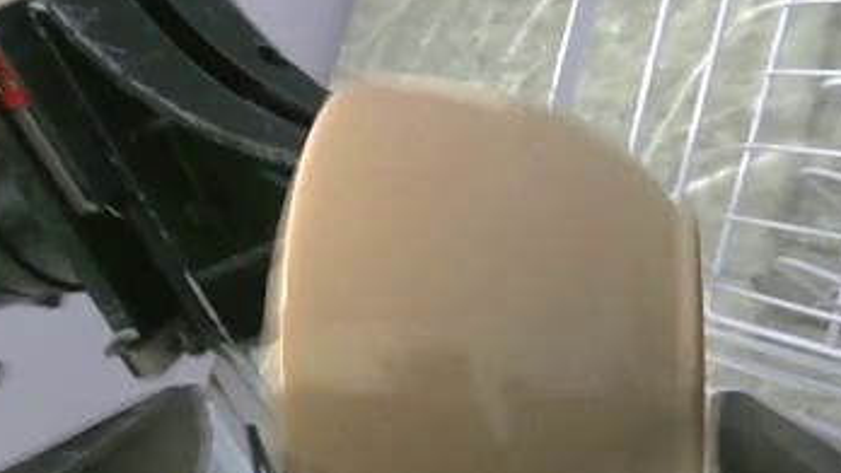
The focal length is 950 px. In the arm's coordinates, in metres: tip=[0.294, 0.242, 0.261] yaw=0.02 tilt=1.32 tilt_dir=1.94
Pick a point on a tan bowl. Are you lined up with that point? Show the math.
Tan bowl: at (486, 343)
Where the gripper would land, going straight down: (453, 410)
Gap right in the picture ≈ 0.012 m
Gap up in the picture ≈ 0.008 m
Picture right, in the arm's axes = (cos(yaw), sin(yaw)) = (cos(0.02), sin(0.02)) = (1.000, 0.020)
Picture up, in the arm's axes = (-sin(yaw), cos(yaw)) = (-0.020, 1.000)
Move = gap right * picture right + gap up * picture up = 0.012 * (1.000, 0.020) + 0.008 * (-0.020, 1.000) = (0.012, 0.008) m
Goal = tip + move = (0.294, 0.242) + (0.012, 0.008) = (0.306, 0.250) m
Length of the move = sqrt(0.012^2 + 0.008^2) = 0.014 m
Lined up (within 0.02 m)? 0.014 < 0.02, so yes
